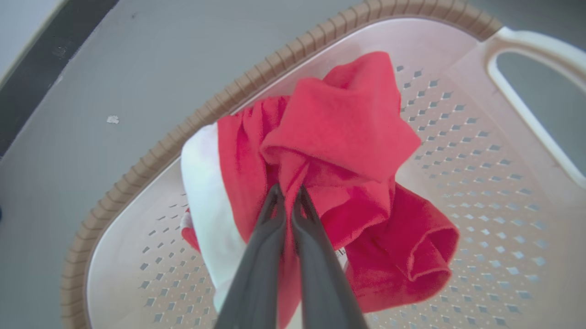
**Question:** camera to point (237, 18) distance pls
Tell me briefly.
**Answer:** That's 0.266 m.

**Question:** camera to point (191, 40) distance pls
Tell me briefly.
**Answer:** Maybe 0.264 m.

**Question:** How far apart, point to point, are point (237, 18) and point (142, 138)? Tell me briefly.
**Answer:** I get 0.179 m.

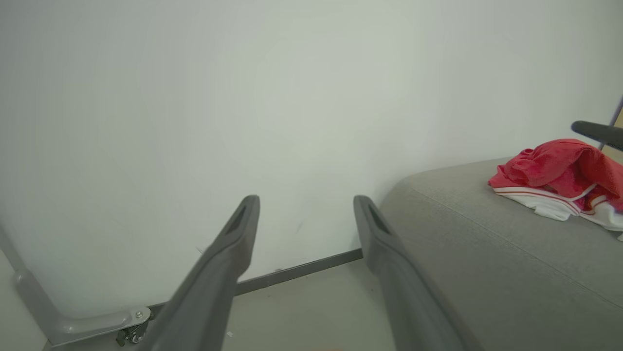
**Question:** camera to point (539, 247) distance pls
Tell me briefly.
**Answer:** That's 0.377 m.

**Question:** camera to the seat at (487, 254) distance pls
Tell me briefly.
**Answer:** Maybe 0.425 m.

**Question:** How far apart, point to point, are the seat at (487, 254) and point (302, 117)? Tell me briefly.
**Answer:** I get 0.443 m.

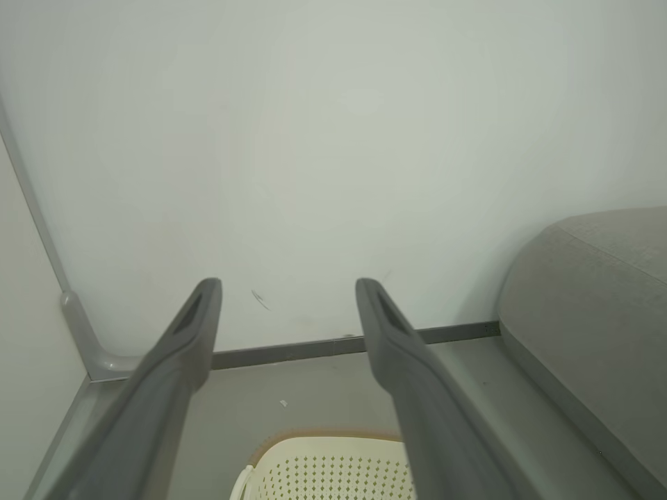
**Question:** camera to the seat at (629, 292) distance pls
Tell me briefly.
**Answer:** That's 0.478 m.

**Question:** camera to point (160, 30) distance pls
Tell me briefly.
**Answer:** Maybe 0.409 m.

**Question:** How far apart, point to point, are the seat at (629, 292) and point (633, 168)? Tell me briefly.
**Answer:** I get 0.330 m.

